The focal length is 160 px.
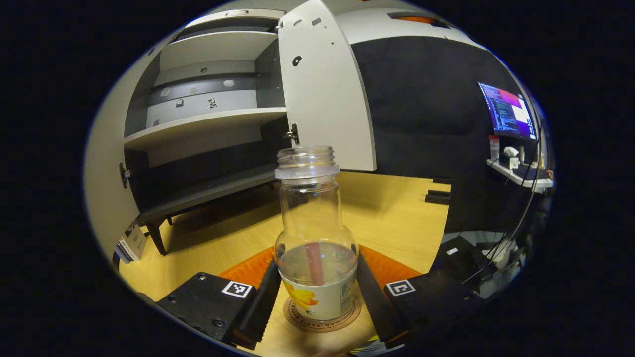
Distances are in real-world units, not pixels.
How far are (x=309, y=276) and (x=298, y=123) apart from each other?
37.4cm

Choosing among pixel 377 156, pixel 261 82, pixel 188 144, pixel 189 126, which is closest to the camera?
pixel 189 126

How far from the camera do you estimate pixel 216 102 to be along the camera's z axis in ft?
1.483

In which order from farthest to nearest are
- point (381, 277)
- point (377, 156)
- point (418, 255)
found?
1. point (377, 156)
2. point (418, 255)
3. point (381, 277)

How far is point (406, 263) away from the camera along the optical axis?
0.198 meters

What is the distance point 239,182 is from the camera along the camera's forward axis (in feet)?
1.141

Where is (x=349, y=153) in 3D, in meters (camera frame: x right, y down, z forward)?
(0.061, -0.061, 0.292)

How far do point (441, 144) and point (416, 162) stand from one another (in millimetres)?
276

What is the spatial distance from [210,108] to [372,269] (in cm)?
69.2

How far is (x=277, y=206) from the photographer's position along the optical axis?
51.6 centimetres

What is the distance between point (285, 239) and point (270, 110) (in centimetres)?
36.5

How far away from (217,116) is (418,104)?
3.928 feet

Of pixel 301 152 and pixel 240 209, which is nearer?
pixel 301 152

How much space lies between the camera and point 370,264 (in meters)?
0.102

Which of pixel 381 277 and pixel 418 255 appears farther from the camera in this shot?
pixel 418 255

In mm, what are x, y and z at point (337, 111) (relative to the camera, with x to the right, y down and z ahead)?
(40, -155, 277)

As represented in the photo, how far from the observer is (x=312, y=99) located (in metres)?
0.312

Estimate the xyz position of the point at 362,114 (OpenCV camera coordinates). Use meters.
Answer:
(0.078, -0.132, 0.242)

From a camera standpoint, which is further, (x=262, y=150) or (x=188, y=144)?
(x=262, y=150)

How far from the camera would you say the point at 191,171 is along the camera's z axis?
16.90 inches

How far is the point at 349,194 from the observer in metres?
0.521

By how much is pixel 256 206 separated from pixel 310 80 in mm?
473

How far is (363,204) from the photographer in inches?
17.04
